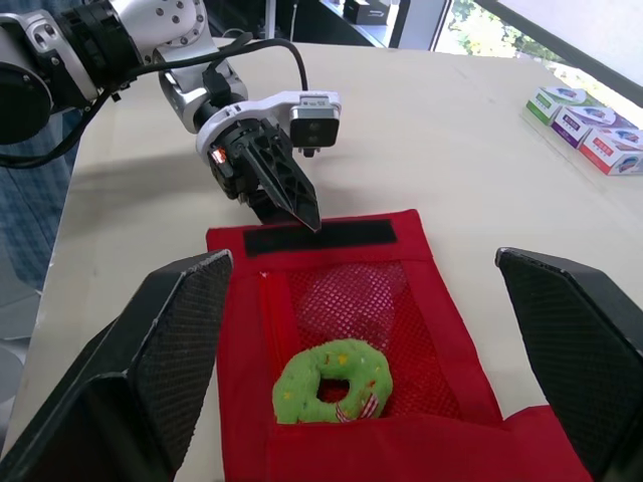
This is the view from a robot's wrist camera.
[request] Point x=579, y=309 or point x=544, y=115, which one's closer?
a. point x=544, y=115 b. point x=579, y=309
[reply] b
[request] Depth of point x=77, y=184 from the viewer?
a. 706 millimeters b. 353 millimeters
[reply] b
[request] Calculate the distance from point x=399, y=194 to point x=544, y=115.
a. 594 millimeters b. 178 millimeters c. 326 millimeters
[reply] c
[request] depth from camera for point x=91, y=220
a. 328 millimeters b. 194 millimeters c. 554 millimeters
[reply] a
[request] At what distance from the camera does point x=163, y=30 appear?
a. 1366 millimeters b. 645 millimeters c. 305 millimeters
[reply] c
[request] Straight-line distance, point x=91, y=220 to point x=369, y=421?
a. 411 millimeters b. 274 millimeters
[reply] b
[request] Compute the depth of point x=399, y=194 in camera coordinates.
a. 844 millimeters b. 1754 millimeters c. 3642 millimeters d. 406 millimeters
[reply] d
